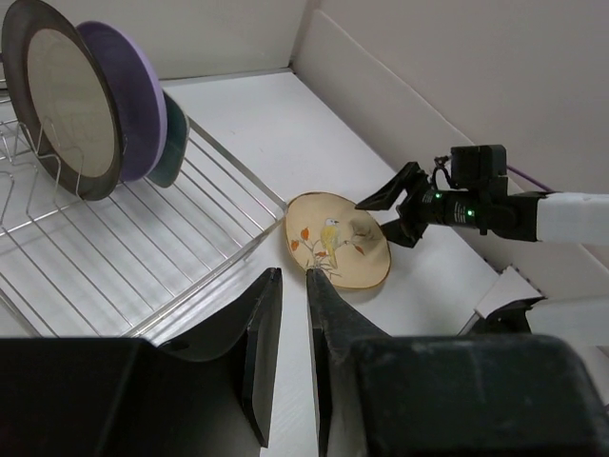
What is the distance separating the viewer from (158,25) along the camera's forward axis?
0.666 meters

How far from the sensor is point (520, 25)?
2.067 ft

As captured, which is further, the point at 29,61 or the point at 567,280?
the point at 567,280

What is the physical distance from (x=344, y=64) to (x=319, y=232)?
0.491 m

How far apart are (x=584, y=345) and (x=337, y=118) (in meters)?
0.668

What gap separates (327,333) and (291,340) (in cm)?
43.5

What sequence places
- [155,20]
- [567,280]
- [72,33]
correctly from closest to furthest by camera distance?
[72,33]
[155,20]
[567,280]

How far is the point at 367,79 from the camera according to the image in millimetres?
865

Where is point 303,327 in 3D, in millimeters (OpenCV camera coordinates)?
(-6, 131, 518)

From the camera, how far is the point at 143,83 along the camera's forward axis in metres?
0.418

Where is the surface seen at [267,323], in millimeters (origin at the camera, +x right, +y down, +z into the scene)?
(-12, 27, 111)

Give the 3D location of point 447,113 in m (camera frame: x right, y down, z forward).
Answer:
(0.292, -0.250, 0.769)

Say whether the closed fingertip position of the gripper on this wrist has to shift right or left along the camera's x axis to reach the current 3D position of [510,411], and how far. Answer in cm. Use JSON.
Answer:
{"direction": "right", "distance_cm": 2.2}

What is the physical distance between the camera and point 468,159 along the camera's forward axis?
1.682 feet

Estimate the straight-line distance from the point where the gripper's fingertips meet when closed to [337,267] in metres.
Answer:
0.451

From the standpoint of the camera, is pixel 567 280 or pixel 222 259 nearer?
pixel 222 259

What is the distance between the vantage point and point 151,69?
1.369 feet

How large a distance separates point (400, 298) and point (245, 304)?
0.552 m

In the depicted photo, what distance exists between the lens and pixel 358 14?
0.820 metres

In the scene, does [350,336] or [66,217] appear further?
[66,217]

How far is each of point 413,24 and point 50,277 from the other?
2.527 feet

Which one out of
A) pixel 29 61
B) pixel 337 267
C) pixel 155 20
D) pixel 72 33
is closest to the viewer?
pixel 72 33

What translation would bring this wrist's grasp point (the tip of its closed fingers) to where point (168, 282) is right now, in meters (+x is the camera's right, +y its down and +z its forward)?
(-0.173, 0.046, 0.329)

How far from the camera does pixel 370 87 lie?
2.839ft

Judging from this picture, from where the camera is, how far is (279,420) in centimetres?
43.2

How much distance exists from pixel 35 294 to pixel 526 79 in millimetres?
809

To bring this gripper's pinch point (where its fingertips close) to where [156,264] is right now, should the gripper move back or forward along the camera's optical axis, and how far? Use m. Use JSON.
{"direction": "forward", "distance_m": 0.338}
